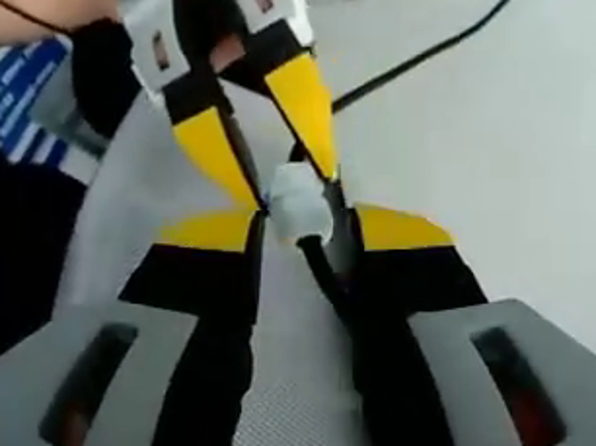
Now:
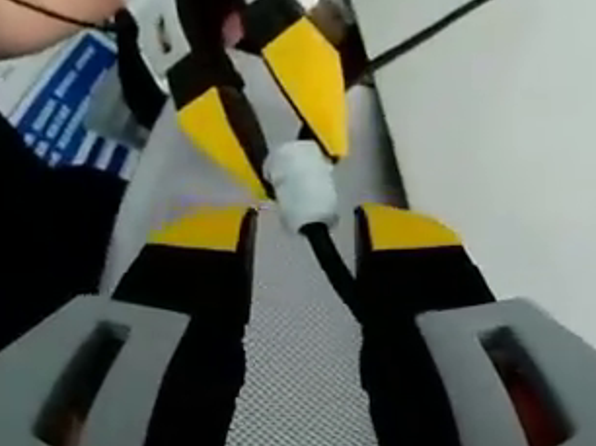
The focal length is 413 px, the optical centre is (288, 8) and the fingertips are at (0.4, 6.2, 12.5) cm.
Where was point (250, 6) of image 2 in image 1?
[253, 36]
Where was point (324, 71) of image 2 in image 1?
[318, 102]
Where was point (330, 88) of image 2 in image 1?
[322, 118]
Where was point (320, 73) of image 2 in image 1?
[315, 104]
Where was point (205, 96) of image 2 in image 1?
[204, 114]
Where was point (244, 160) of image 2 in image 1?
[240, 177]
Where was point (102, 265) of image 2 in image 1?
[61, 267]
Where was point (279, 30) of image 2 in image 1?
[280, 61]
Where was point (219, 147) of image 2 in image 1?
[214, 162]
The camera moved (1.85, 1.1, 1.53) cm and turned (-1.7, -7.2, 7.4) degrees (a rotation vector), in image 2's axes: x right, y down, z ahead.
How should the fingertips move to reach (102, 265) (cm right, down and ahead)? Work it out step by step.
Same point in image 1: (61, 267)
Lens distortion: too large to triangulate
Estimated depth: about 21.7 cm
Right of the camera: about -12.5 cm
Down from the camera: about 17.3 cm
From the fingertips = (right, down, depth) - fingertips = (-12.5, 17.3, 21.7) - (0.4, 6.2, 12.5) = (-12.9, 11.1, 9.2) cm
Between the fingers? no
